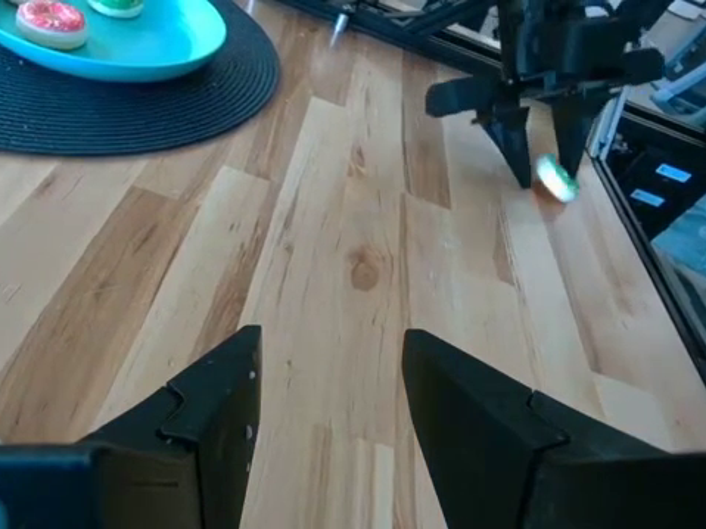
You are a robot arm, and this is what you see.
Operator: Using clock directions with 12 straight ahead, is the pink iced donut nearer 9 o'clock or 3 o'clock for someone behind the camera facing the same way?
A. 9 o'clock B. 3 o'clock
Robot: A. 9 o'clock
Operator: If you stood beside the camera facing the same way as the lens, which side is the pink iced donut on, left or right?
A. left B. right
Robot: A. left
Operator: Which side of the teal plate seen at <146, 49> would you tap to send it toward the middle of the picture, left or right?
A. left B. right
Robot: A. left
